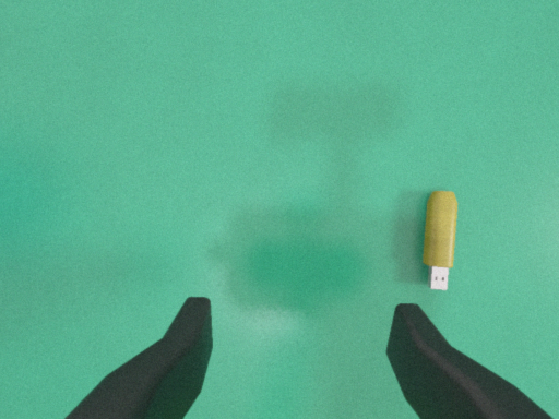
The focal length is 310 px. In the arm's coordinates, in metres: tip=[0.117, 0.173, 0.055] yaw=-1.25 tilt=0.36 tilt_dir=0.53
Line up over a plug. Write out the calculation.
Plug: pixel (440, 237)
Spot straight below the gripper: (300, 276)
Error right in the image ≈ 0.070 m
Error up in the image ≈ 0.026 m
Image right, in the arm's axes = (cos(yaw), sin(yaw)) = (cos(-1.25), sin(-1.25)) = (0.315, -0.949)
Image up, in the arm's axes = (-sin(yaw), cos(yaw)) = (0.949, 0.315)
Move = error right * image right + error up * image up = 0.070 * (0.315, -0.949) + 0.026 * (0.949, 0.315) = (0.047, -0.058) m
New position = tip + move = (0.117, 0.173) + (0.047, -0.058) = (0.164, 0.115) m
Length of the move = sqrt(0.047^2 + (-0.058)^2) = 0.075 m
Lined up before moving (within 0.02 m)? 0.075 >= 0.02, so no
